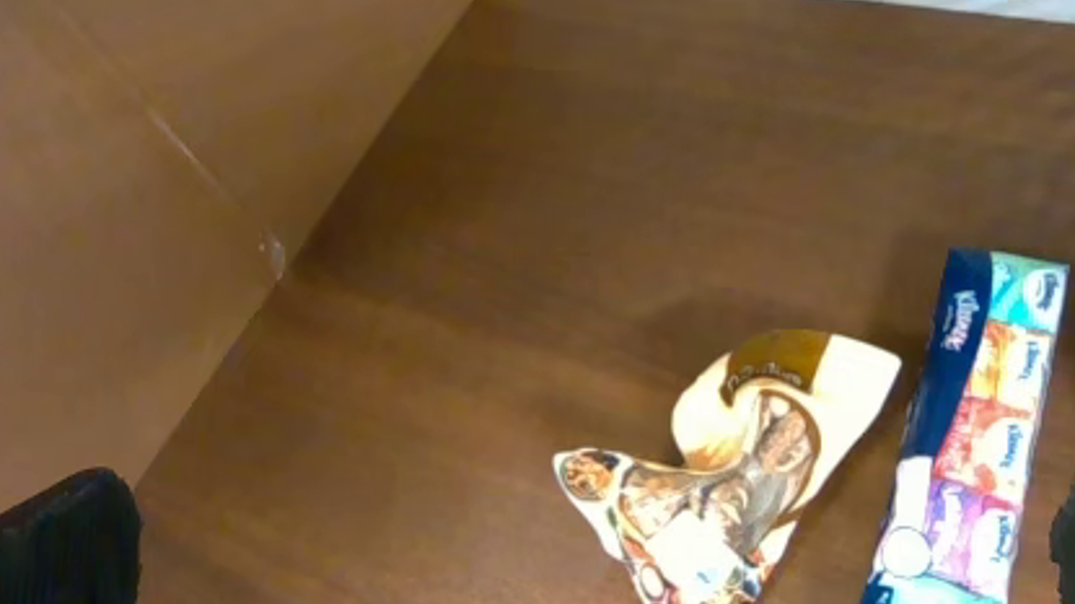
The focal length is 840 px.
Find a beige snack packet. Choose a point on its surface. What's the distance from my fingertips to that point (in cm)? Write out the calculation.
Where the fingertips would meet: pixel (628, 515), depth ≈ 9.5 cm
Beige snack packet: pixel (775, 410), depth ≈ 52.1 cm
Ahead = object depth − fingertip depth = 52.1 − 9.5 = 42.6 cm
Right of the fingertips ≈ 8.7 cm
Down from the fingertips ≈ 8.6 cm
Total distance = √(ahead² + right² + down²) = √(42.6² + 8.7² + 8.6²) = 44.3 cm
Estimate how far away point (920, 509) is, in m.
0.455
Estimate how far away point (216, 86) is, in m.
0.622
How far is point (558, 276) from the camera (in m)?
0.665
